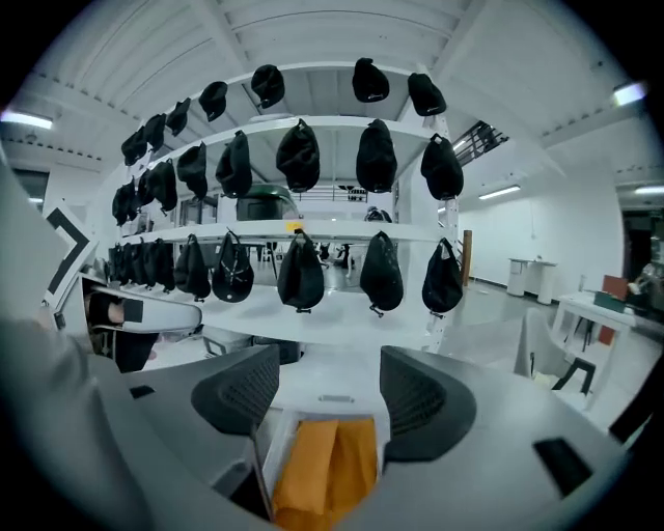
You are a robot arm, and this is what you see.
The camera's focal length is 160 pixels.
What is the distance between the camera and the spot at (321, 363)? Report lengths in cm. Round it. 95 centimetres
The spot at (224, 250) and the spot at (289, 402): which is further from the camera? the spot at (289, 402)
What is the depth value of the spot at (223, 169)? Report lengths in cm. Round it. 43 centimetres
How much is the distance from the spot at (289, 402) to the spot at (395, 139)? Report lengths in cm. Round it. 128 centimetres
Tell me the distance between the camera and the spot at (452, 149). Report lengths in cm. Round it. 37 centimetres
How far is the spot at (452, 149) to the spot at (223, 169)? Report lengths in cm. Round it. 79 centimetres
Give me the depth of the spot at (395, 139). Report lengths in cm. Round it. 49 centimetres
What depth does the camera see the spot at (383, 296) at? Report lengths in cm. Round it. 47 centimetres
